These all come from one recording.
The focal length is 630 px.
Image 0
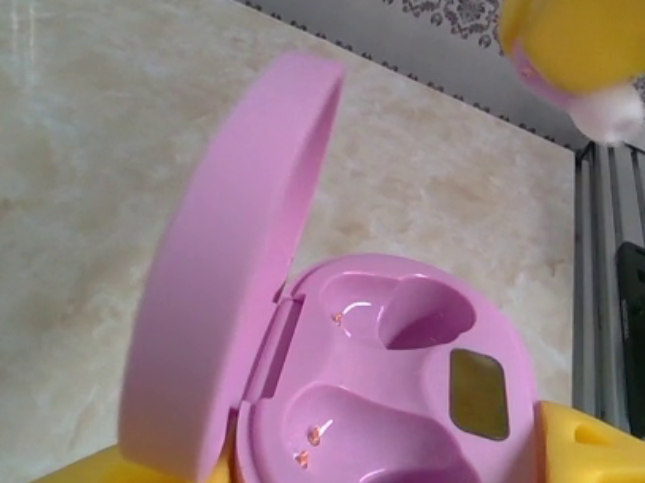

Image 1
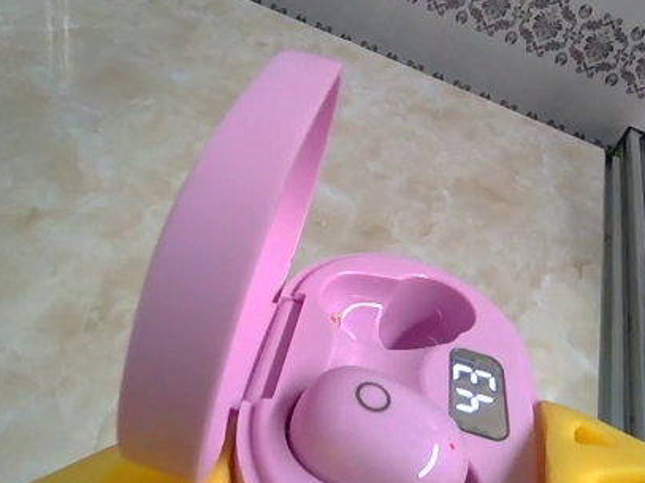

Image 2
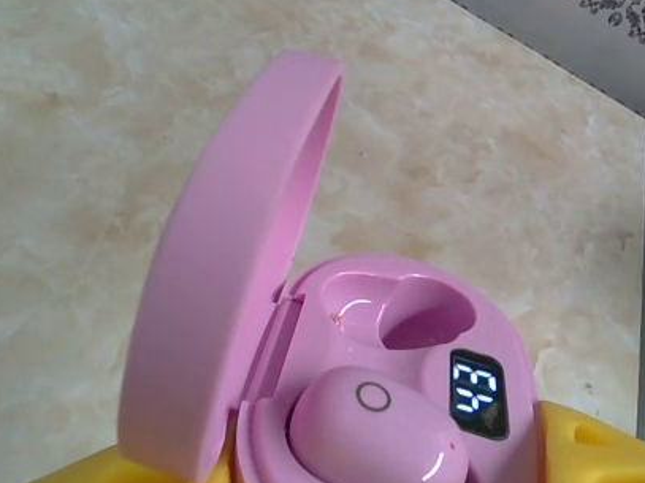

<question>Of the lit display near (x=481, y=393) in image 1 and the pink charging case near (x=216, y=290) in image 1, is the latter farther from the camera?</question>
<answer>no</answer>
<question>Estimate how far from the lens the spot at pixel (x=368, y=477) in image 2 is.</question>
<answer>6.7 centimetres</answer>
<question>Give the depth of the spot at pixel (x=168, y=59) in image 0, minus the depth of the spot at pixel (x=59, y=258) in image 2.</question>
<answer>26.3 centimetres</answer>
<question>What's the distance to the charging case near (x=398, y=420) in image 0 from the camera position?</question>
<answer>8.0 centimetres</answer>
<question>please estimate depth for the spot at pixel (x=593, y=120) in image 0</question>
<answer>10.6 centimetres</answer>
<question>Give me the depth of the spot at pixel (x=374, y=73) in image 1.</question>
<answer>61.9 centimetres</answer>
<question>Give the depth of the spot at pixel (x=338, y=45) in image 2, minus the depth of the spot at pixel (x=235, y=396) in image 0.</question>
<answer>39.5 centimetres</answer>
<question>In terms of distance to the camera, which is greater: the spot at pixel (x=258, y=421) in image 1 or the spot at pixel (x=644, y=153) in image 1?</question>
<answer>the spot at pixel (x=644, y=153) in image 1</answer>
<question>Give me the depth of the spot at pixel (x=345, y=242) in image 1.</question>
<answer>43.0 centimetres</answer>
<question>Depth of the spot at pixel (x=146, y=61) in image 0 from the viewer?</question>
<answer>53.3 centimetres</answer>
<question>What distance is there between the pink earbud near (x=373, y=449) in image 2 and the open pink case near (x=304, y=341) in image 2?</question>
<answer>2.3 centimetres</answer>
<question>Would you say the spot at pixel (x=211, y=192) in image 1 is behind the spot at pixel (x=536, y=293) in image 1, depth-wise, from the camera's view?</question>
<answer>no</answer>
